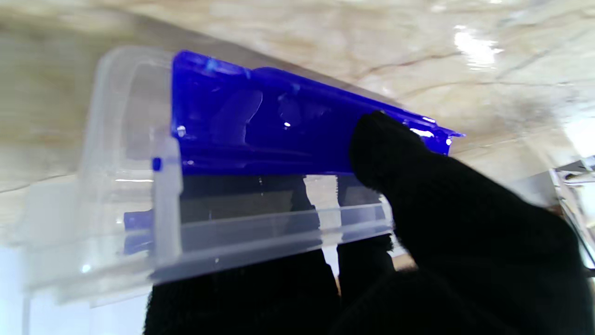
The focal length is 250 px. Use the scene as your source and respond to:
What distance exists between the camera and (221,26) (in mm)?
82

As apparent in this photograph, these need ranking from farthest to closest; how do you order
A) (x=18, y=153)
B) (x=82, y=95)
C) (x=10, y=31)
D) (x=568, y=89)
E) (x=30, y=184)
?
1. (x=568, y=89)
2. (x=30, y=184)
3. (x=18, y=153)
4. (x=82, y=95)
5. (x=10, y=31)

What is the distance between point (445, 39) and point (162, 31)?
112 millimetres

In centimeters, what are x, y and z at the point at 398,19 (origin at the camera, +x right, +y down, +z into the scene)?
(3.8, -5.5, 9.4)

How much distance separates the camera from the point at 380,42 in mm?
104

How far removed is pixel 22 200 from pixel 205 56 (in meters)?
0.17

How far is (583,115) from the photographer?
0.26 metres

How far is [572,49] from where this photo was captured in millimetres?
139

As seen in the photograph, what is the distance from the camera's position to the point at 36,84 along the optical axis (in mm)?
86

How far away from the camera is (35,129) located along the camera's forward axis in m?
0.10

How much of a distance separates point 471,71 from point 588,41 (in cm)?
6.7

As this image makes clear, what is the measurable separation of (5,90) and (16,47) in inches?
0.91

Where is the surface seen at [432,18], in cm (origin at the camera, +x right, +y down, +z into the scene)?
(5.3, -5.8, 9.8)

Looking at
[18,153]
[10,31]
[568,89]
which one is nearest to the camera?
[10,31]

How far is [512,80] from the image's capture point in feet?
0.52

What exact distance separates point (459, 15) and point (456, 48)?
0.071 ft

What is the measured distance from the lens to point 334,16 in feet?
0.29

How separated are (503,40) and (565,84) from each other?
11.5 cm

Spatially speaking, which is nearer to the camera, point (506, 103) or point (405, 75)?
point (405, 75)

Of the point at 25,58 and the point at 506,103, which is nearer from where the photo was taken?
the point at 25,58

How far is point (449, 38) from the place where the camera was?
11.1cm

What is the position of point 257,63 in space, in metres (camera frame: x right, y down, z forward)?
(-0.016, -0.040, 0.099)
